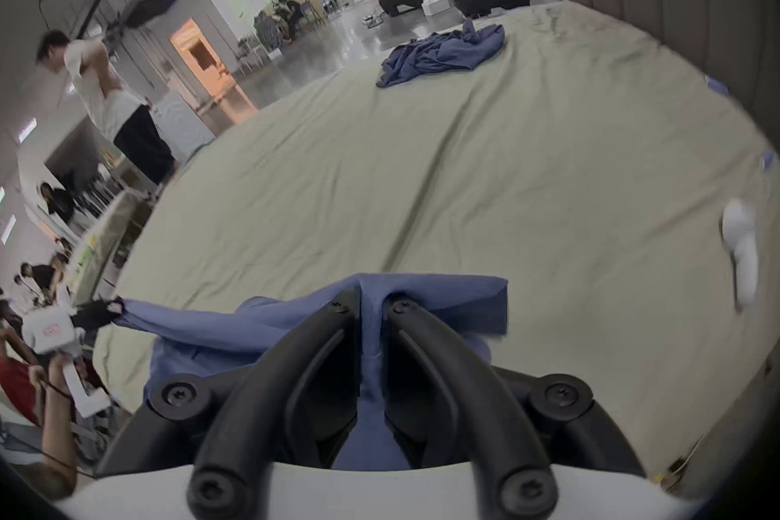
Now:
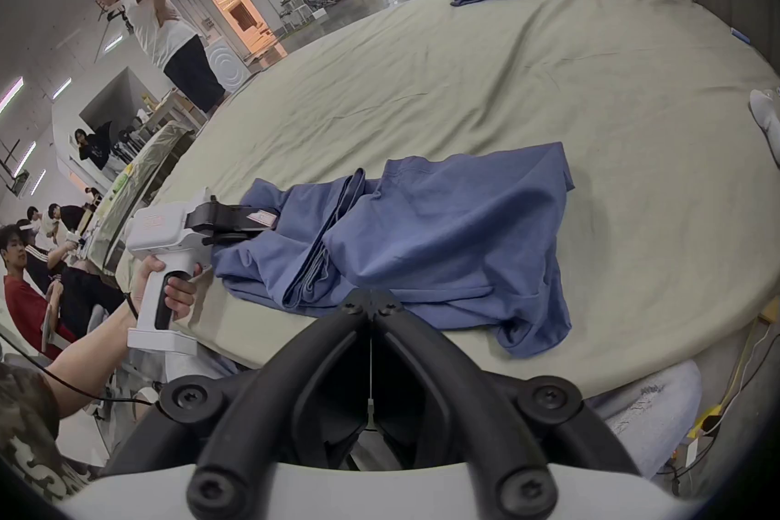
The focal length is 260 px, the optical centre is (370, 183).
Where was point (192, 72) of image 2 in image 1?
[140, 144]
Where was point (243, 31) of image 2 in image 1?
[203, 71]
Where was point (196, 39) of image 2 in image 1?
[142, 109]
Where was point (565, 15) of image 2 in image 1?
[497, 109]
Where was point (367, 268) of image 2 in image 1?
hidden
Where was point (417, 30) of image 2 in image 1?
[337, 129]
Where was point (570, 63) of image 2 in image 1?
[485, 212]
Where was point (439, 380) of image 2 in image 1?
on the gripper
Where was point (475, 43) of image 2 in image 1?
[386, 167]
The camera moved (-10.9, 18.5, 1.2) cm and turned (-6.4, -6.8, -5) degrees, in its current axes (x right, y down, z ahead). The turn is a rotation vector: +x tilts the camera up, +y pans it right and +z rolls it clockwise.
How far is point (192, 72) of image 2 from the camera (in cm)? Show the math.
Same point in image 1: (140, 144)
Lens distortion: too large to triangulate
Depth by eye ~ 117.9 cm
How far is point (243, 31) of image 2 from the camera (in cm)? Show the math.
Same point in image 1: (203, 71)
Lens distortion: too large to triangulate
Depth by eye ~ 608.9 cm
